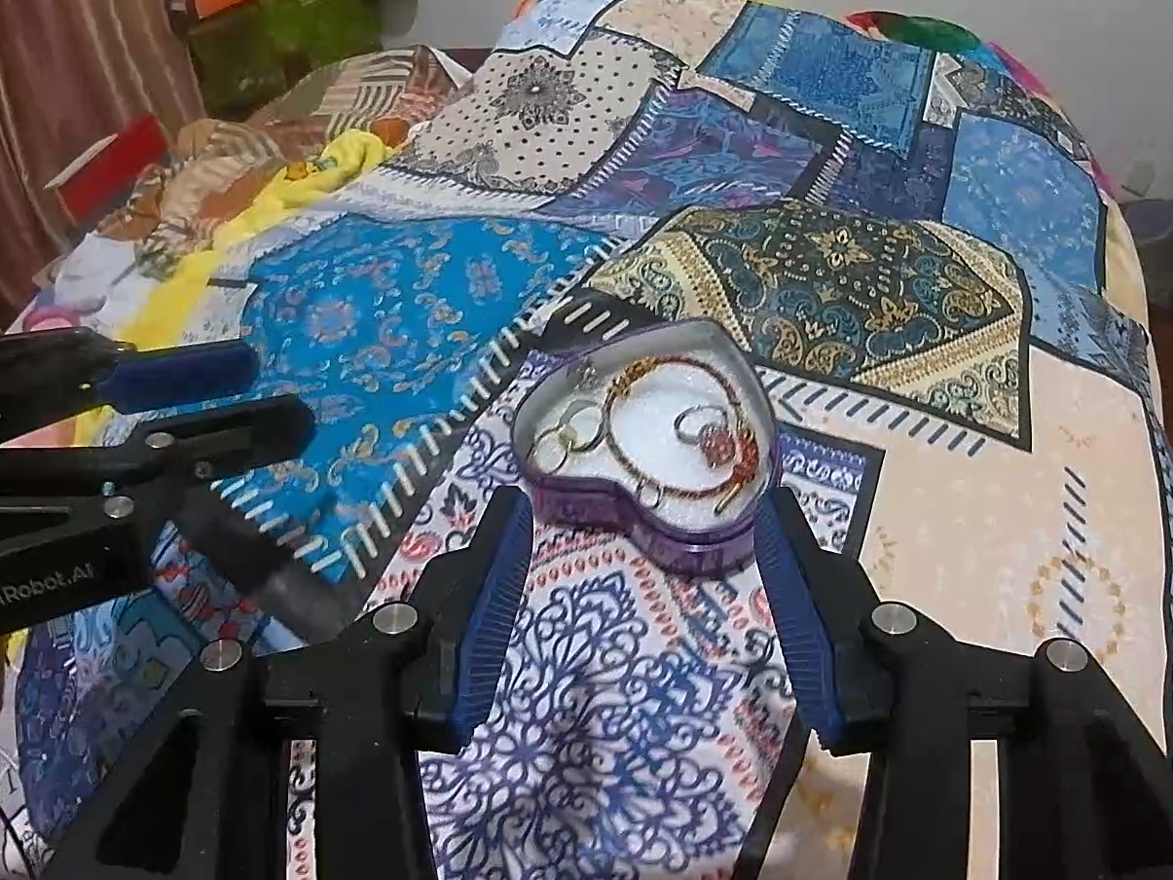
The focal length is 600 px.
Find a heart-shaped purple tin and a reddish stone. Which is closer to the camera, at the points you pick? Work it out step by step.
Heart-shaped purple tin: at (655, 531), depth ≈ 19.7 cm
Reddish stone: at (713, 439), depth ≈ 22.2 cm
Comparison: 19.7 < 22.2
Closer to the camera: heart-shaped purple tin
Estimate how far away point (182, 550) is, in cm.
20.5
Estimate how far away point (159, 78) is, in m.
1.22
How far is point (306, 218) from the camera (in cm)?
44.9
